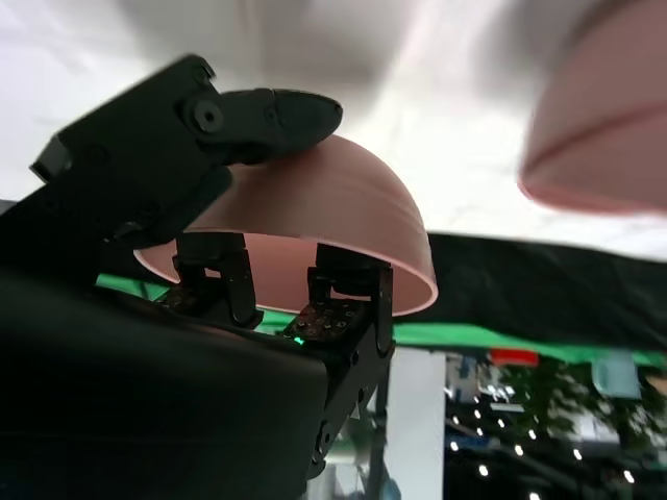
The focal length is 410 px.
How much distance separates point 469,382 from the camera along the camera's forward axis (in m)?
4.822

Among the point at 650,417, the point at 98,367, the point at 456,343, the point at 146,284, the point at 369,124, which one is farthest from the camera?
the point at 650,417

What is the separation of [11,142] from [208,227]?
287 mm

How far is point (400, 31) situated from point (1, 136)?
0.295 meters

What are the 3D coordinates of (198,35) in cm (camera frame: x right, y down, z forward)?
(-6.1, -9.5, 17.9)

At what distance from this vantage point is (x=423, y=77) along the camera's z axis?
0.201 m

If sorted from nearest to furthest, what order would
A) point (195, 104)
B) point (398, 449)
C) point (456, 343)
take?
point (195, 104)
point (456, 343)
point (398, 449)

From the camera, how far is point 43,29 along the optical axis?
18.2cm

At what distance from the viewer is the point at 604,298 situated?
0.797 metres

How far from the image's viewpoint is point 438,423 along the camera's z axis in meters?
4.571

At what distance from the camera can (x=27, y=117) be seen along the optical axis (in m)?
0.262

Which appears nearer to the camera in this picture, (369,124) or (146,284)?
(369,124)

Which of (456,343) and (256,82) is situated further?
(456,343)

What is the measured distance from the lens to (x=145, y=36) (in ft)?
0.596

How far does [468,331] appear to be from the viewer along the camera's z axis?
0.904 meters

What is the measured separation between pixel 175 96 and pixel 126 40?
0.453 ft

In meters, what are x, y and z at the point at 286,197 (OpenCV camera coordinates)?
(-0.014, -0.016, 0.116)

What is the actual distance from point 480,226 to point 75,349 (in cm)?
43.7

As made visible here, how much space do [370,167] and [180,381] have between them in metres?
0.092

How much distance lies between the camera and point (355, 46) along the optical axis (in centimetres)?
18.1

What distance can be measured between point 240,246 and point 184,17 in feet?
0.347

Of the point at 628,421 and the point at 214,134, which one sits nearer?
the point at 214,134

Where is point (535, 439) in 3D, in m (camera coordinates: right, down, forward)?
(2.309, 2.167, 4.722)
